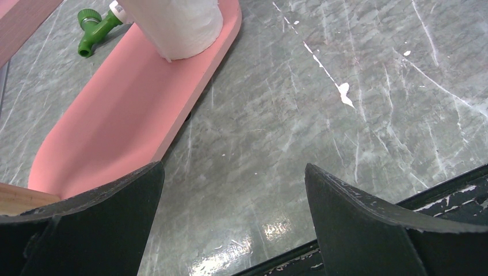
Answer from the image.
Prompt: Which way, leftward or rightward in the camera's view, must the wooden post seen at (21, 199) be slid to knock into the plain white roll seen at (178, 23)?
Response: rightward

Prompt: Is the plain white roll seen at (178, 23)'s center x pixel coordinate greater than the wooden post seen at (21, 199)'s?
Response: yes

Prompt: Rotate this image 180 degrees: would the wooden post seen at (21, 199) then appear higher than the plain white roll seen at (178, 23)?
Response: yes

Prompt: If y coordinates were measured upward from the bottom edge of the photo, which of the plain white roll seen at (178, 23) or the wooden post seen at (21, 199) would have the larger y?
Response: the plain white roll

